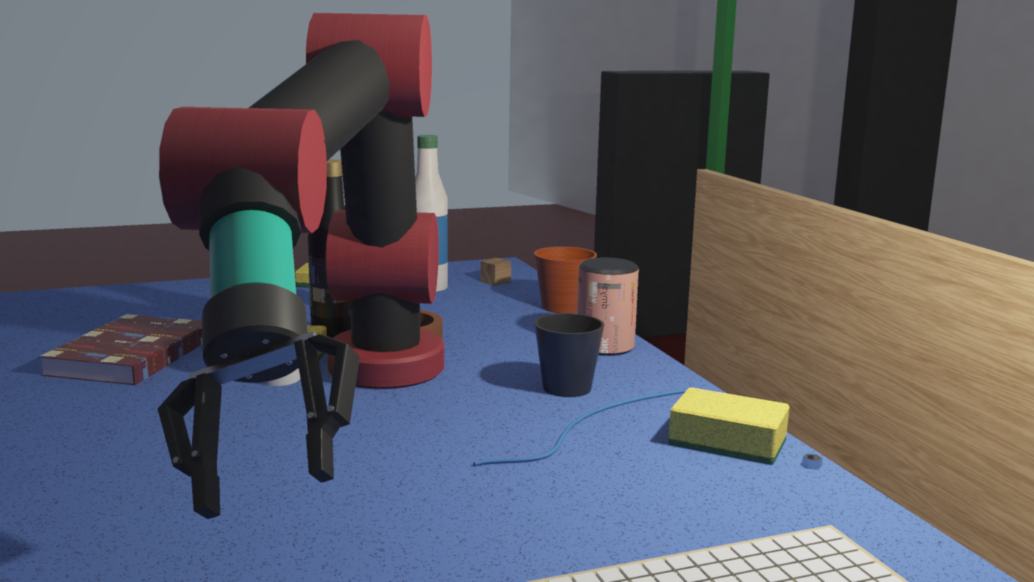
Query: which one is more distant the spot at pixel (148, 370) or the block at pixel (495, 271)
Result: the block at pixel (495, 271)
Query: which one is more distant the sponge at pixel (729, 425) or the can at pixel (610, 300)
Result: the can
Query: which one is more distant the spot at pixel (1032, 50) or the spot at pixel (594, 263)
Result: the spot at pixel (1032, 50)
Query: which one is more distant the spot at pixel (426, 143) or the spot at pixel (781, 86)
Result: the spot at pixel (781, 86)
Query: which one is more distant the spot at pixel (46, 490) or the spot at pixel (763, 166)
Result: the spot at pixel (763, 166)
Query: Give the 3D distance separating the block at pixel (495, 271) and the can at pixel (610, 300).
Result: 1.2 feet
